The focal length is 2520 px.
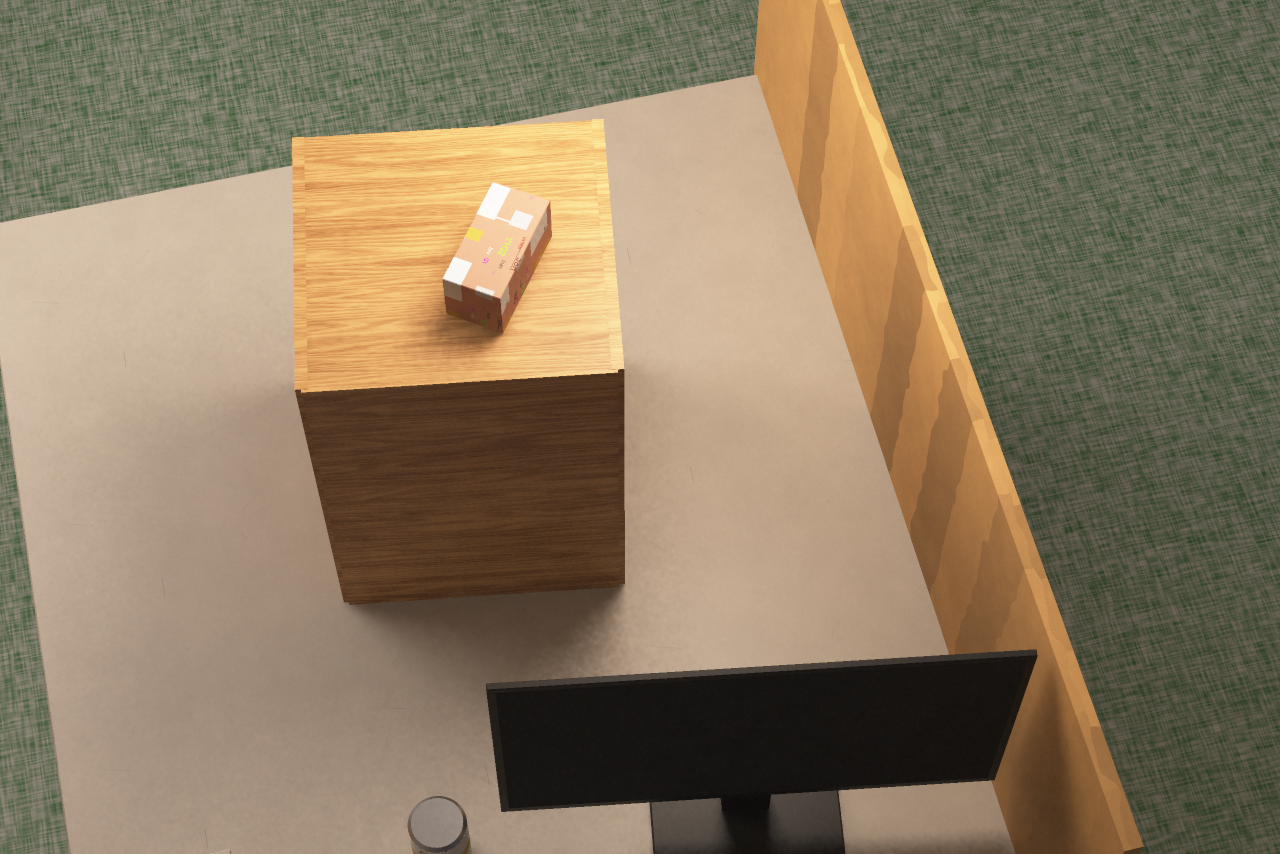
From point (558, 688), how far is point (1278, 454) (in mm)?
1977

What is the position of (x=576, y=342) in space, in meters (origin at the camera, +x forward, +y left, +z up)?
(2.634, 0.066, 0.088)

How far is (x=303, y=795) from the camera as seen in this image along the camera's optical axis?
2.934 m

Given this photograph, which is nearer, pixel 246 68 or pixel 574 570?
pixel 574 570

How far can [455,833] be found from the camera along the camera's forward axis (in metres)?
2.784

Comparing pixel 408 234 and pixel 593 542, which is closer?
pixel 408 234

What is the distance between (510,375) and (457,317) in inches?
3.56

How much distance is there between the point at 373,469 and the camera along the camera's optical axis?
2.760 m

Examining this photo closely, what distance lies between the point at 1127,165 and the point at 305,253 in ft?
7.035

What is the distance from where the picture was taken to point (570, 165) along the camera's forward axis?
108.03 inches

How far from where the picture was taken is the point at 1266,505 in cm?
410.6

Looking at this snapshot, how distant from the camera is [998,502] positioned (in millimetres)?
2647

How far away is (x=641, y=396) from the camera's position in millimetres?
3197

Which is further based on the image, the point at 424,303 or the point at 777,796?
the point at 777,796

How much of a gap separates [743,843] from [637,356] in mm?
668

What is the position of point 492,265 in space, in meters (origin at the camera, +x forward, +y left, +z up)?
(2.599, 0.152, 0.166)

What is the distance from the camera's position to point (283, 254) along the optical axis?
129.89 inches
